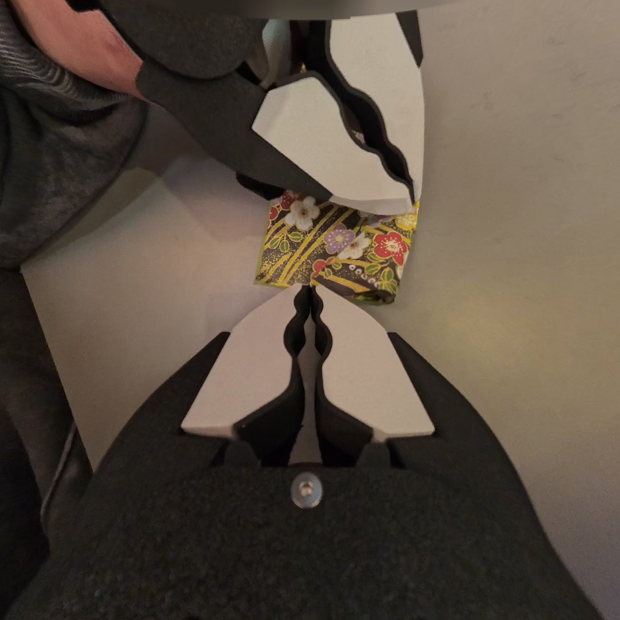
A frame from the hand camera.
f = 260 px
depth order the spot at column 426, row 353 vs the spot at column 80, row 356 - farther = The spot at column 80, row 356
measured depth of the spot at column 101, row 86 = 132 millimeters
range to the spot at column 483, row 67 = 145 millimeters
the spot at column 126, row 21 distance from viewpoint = 66 millimeters
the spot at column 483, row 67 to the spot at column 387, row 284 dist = 135 millimeters
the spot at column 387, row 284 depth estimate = 133 millimeters
